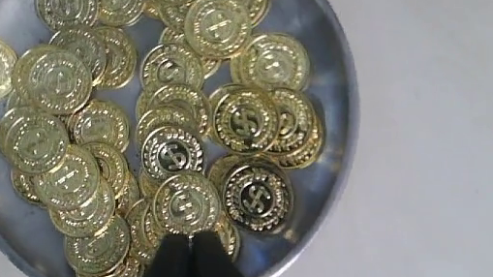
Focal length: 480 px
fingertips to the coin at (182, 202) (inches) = 4.6
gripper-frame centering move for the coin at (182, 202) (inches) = right 0.1, then down 1.6
